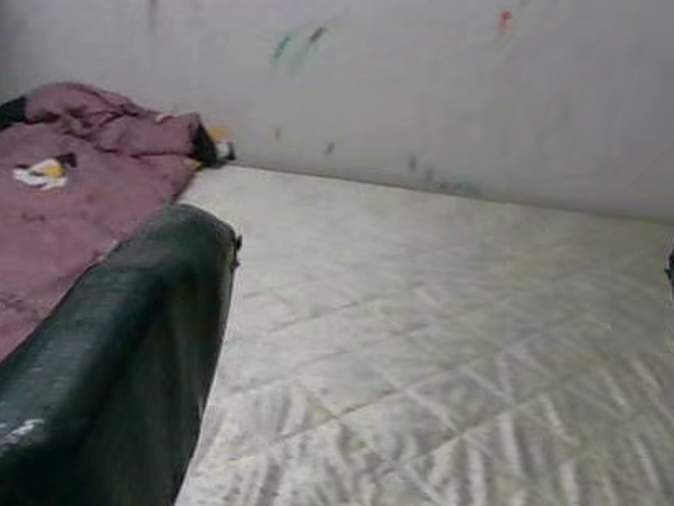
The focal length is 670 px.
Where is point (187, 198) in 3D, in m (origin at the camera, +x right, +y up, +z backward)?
(-0.280, 0.104, -1.299)

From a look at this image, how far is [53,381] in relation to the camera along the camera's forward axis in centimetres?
6.3

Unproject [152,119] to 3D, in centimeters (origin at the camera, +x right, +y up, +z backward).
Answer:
(-38.9, 28.6, -145.8)

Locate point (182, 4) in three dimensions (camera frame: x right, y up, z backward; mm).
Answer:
(-320, 519, -1407)

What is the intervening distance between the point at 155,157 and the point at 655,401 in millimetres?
1004

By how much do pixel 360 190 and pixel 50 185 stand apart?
591 millimetres

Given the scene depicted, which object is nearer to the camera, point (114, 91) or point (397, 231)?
point (397, 231)

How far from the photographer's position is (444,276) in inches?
43.39

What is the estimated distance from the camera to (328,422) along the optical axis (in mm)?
754

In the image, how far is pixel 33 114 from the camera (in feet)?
4.725

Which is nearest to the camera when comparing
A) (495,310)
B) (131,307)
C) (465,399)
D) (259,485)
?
(131,307)

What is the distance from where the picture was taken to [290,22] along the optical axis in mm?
1391

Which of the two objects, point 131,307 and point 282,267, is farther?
point 282,267

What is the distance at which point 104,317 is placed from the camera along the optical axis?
70 millimetres

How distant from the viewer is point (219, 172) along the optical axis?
1452 millimetres

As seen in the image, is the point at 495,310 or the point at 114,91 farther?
the point at 114,91

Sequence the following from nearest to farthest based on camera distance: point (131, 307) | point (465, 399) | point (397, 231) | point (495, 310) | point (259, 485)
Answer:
1. point (131, 307)
2. point (259, 485)
3. point (465, 399)
4. point (495, 310)
5. point (397, 231)

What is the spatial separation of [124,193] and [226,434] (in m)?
0.615

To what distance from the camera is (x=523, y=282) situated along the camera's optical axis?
1.102 metres

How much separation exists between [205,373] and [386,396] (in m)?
0.731

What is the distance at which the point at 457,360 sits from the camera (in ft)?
2.887

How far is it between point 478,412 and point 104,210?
70.0cm

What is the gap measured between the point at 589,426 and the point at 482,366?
0.152m
